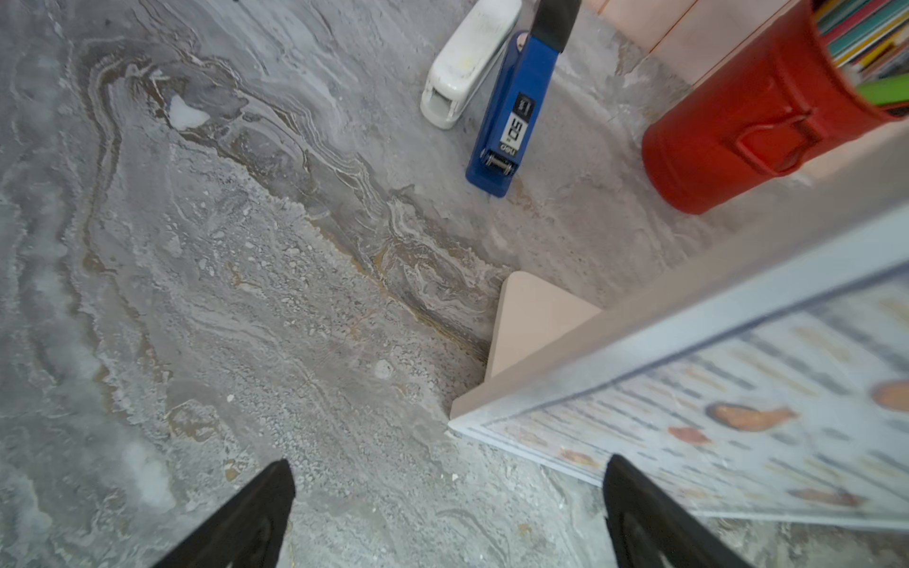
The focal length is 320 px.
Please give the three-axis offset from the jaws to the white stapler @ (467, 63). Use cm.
Right: 1.3 cm; up: 11.7 cm; forward: 17.8 cm.

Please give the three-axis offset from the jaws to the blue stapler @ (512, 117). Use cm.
Right: 4.2 cm; up: 8.8 cm; forward: 16.3 cm.

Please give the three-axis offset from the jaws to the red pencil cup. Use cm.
Right: 19.9 cm; up: 8.3 cm; forward: 17.0 cm.

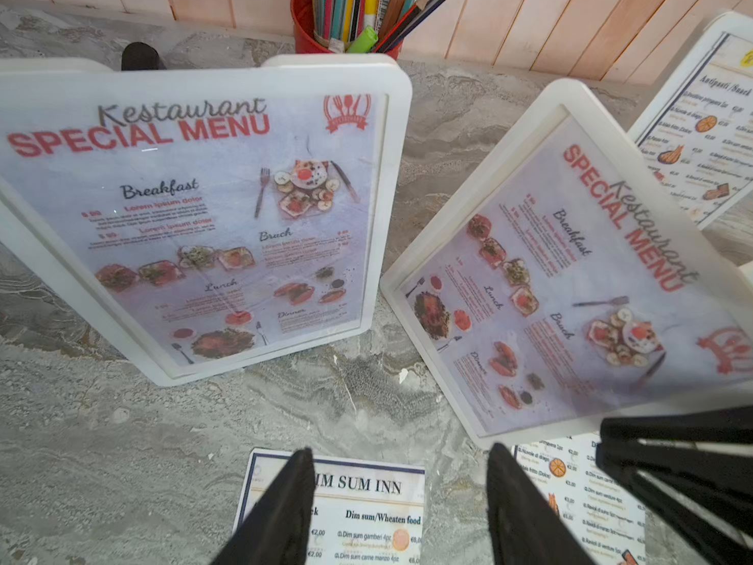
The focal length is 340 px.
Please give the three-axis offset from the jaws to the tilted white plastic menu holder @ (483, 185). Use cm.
Right: 4.8 cm; up: 3.7 cm; forward: 13.2 cm.

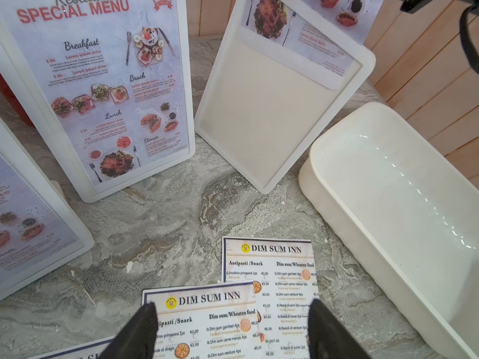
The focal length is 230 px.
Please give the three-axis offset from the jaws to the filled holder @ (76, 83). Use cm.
Left: 14.3 cm; up: 6.3 cm; forward: 16.8 cm.

